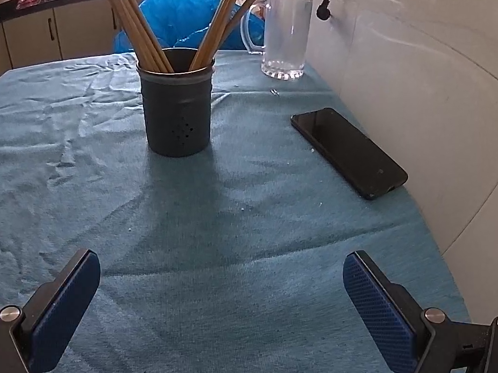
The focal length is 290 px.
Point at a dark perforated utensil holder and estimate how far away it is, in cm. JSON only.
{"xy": [174, 100], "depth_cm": 27.7}
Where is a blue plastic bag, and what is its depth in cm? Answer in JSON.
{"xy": [180, 12], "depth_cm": 77.4}
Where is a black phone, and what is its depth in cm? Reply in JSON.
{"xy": [373, 173], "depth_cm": 30.0}
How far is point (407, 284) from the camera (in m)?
0.203
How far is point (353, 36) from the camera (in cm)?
56.4
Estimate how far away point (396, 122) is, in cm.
46.1
